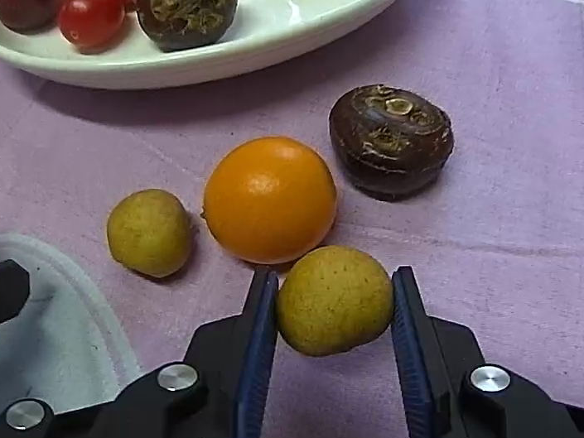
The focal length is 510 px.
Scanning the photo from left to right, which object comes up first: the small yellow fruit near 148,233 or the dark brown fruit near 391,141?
the small yellow fruit

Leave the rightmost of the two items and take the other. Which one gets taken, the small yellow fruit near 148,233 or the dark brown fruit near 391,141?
the small yellow fruit

